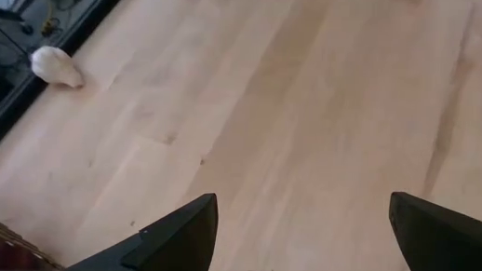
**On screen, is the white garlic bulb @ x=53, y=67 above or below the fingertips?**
above

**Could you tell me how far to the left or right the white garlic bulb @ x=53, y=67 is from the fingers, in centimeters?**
left 29.4 centimeters

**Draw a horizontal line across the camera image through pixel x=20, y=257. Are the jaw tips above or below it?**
above

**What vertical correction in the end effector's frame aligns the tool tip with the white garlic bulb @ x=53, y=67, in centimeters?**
up 3.4 centimeters

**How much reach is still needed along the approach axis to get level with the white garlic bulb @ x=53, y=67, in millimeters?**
300 millimeters

